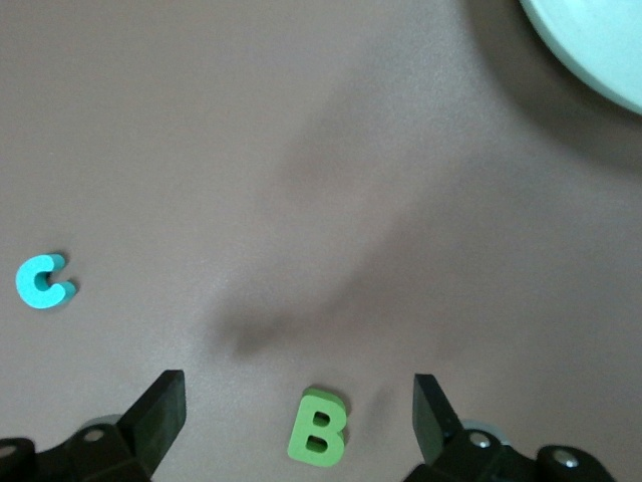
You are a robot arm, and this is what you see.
What's the range from the camera to point (360, 180)?
180 mm.

How far away does point (321, 429) sit from the point where this was shot?
174 mm.

For this image, determine the depth of point (457, 149).
178 mm.

